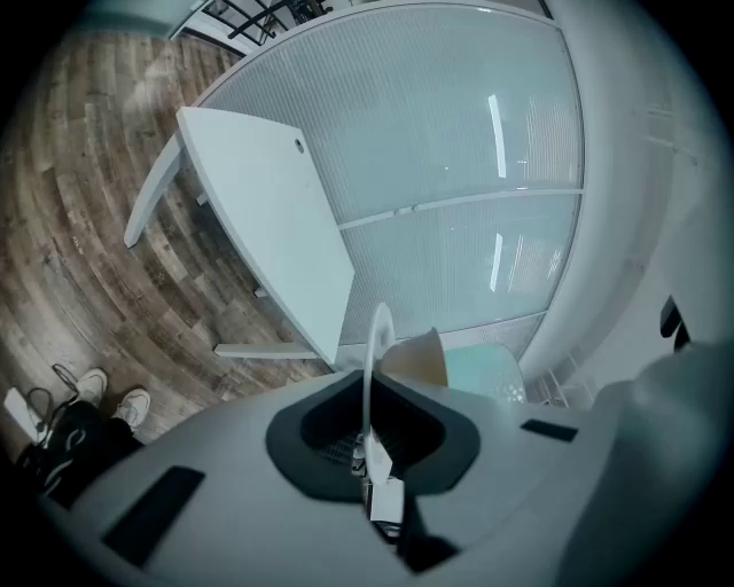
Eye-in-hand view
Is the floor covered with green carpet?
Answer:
No, it looks like wood.
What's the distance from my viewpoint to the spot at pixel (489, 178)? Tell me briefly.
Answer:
70.9 cm, roughly.
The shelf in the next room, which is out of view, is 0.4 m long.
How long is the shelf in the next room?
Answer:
The shelf in the next room is 0.4 m long.
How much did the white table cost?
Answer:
The photo can't show that.
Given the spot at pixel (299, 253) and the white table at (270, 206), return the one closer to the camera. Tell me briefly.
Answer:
The white table at (270, 206) is closer to the camera.
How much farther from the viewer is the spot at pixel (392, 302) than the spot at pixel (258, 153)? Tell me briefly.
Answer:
The spot at pixel (392, 302) is farther by 95.7 cm.
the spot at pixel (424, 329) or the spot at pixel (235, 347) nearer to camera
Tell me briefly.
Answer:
The spot at pixel (235, 347) is closer to the camera.
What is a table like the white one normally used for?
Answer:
It gives people a flat surface to work at or put things on.
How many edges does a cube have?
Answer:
A cube has twelve edges.
